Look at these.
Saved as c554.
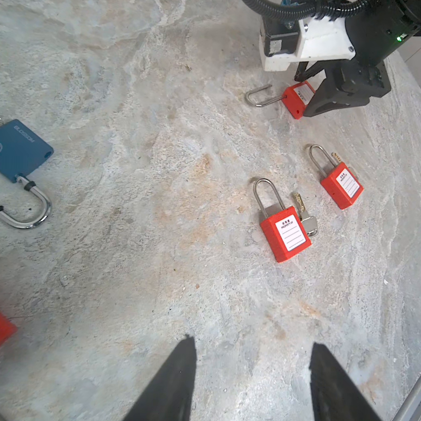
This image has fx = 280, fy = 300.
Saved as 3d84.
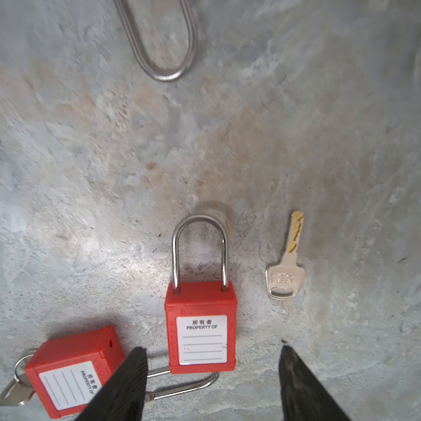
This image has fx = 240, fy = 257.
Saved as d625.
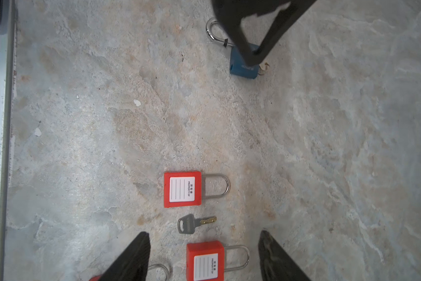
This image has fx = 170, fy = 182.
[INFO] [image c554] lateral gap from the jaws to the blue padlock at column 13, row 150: Left 0.181 meters
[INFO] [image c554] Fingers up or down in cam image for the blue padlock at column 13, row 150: Up
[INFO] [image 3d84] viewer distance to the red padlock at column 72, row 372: 0.133 meters
